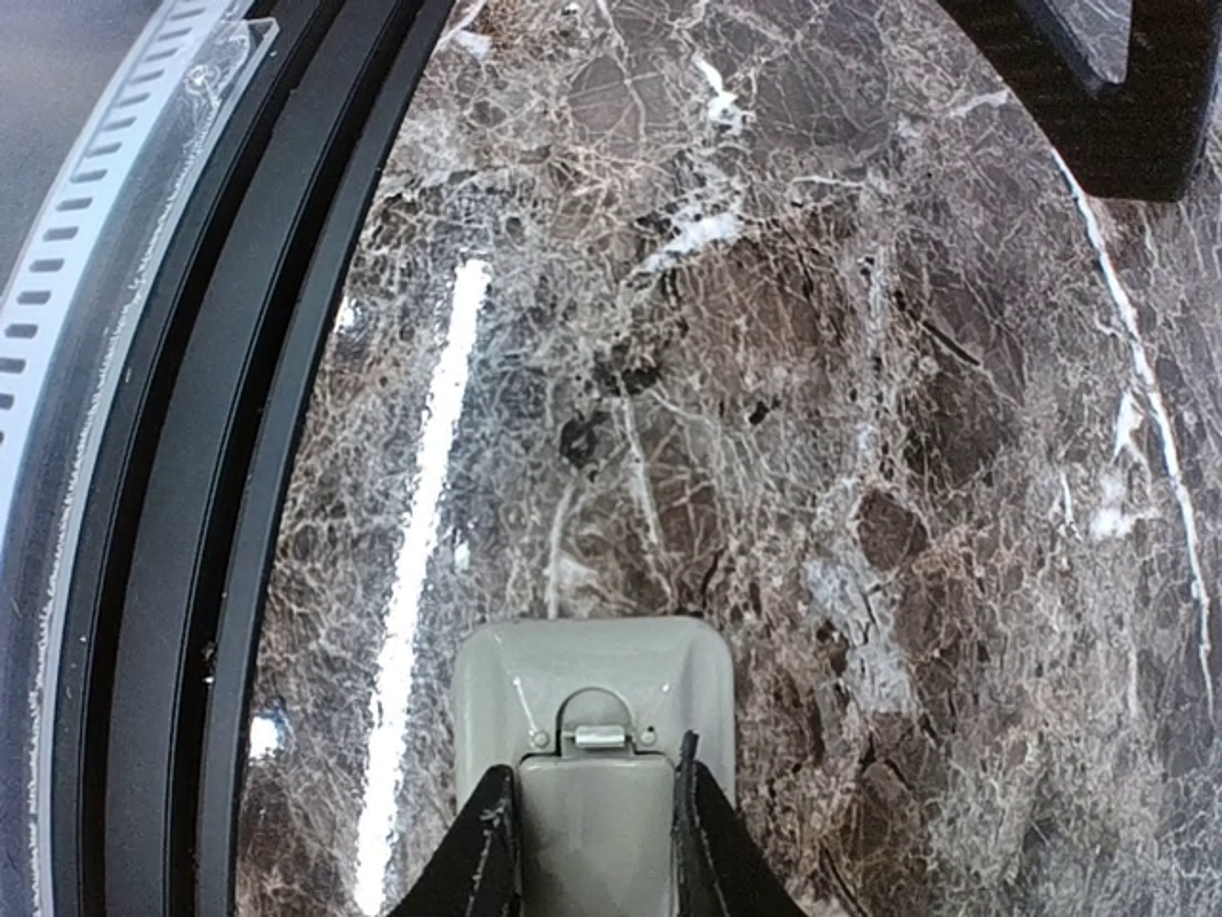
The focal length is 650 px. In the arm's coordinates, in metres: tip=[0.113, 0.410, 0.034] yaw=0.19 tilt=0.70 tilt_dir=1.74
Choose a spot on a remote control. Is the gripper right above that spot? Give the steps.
Remote control: at (590, 707)
Spot straight below the gripper: (595, 792)
Error right in the image ≈ 0.000 m
Error up in the image ≈ 0.013 m
Image right, in the arm's axes = (cos(yaw), sin(yaw)) = (cos(0.19), sin(0.19)) = (0.982, 0.189)
Image up, in the arm's axes = (-sin(yaw), cos(yaw)) = (-0.189, 0.982)
Move = error right · image right + error up · image up = 0.000 · (0.982, 0.189) + 0.013 · (-0.189, 0.982) = (-0.002, 0.013) m
Target = tip + move = (0.113, 0.410) + (-0.002, 0.013) = (0.111, 0.423) m
Distance to move = √((-0.002)² + 0.013²) = 0.013 m
Lined up (within 0.02 m)? 0.013 < 0.02, so yes
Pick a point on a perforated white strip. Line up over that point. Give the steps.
Perforated white strip: at (83, 220)
Spot straight below the gripper: (595, 792)
Error right in the image ≈ -0.154 m
Error up in the image ≈ 0.135 m
Image right, in the arm's axes = (cos(yaw), sin(yaw)) = (cos(0.19), sin(0.19)) = (0.982, 0.189)
Image up, in the arm's axes = (-sin(yaw), cos(yaw)) = (-0.189, 0.982)
Move = error right · image right + error up · image up = -0.154 · (0.982, 0.189) + 0.135 · (-0.189, 0.982) = (-0.177, 0.103) m
Target = tip + move = (0.113, 0.410) + (-0.177, 0.103) = (-0.064, 0.513) m
Distance to move = √((-0.177)² + 0.103²) = 0.205 m
Lined up already (within 0.02 m)? 0.205 ≥ 0.02, so no
